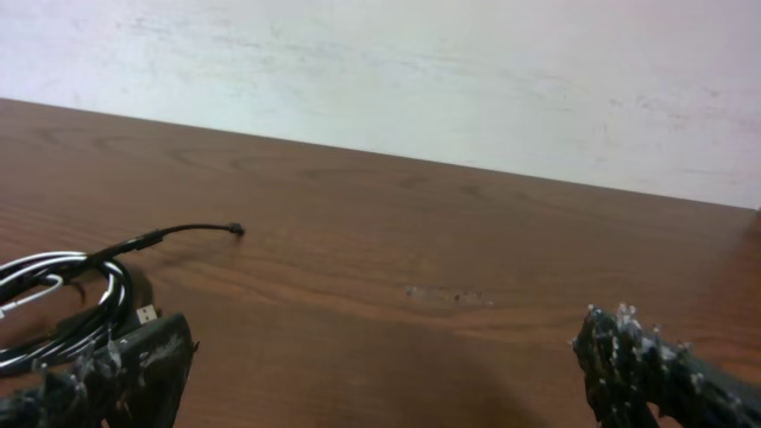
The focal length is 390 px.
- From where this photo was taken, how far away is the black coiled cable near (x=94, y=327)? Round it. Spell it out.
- Eleven inches.
